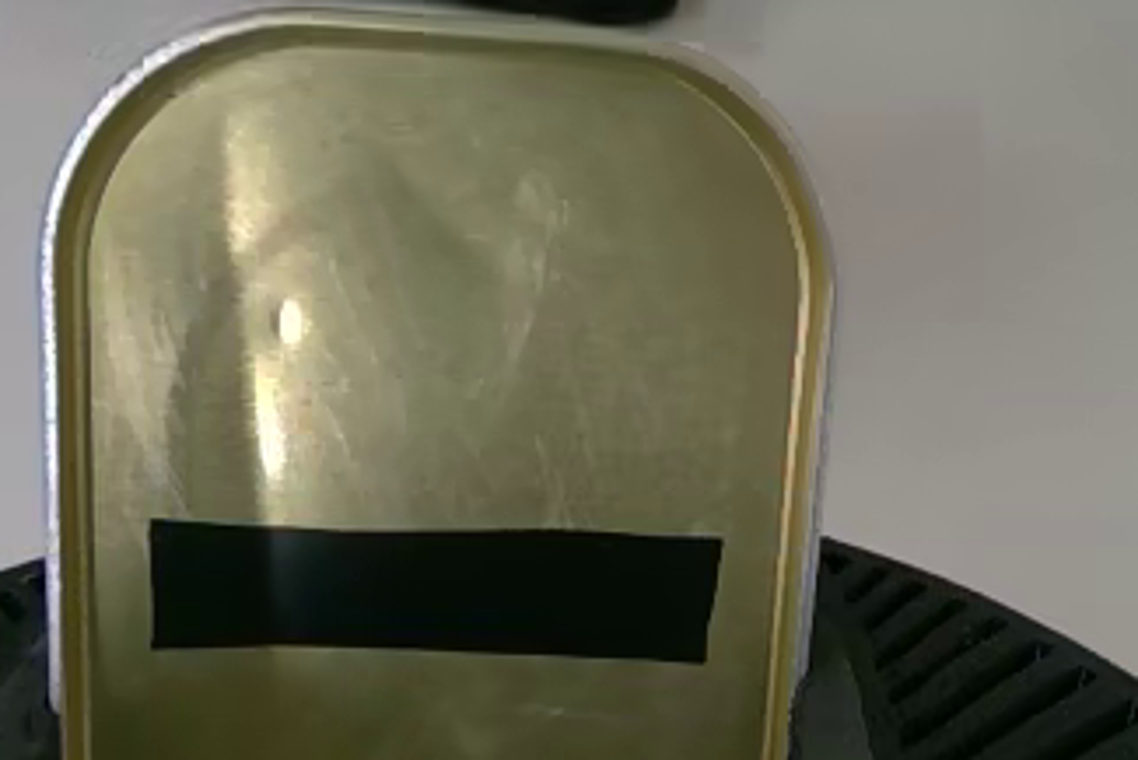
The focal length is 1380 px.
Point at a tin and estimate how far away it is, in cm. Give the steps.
Position in the image: (432, 387)
Opposite edges: (50, 654), (807, 654)
Size in pixels = 807 - 50 = 757 px
Physical size ≈ 5.4 cm
Depth = focal length * physical size / size in pixels = 1380 * 5.4 / 757 = 9.8 cm
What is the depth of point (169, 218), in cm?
9.3
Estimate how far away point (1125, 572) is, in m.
0.269
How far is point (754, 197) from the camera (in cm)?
9.5
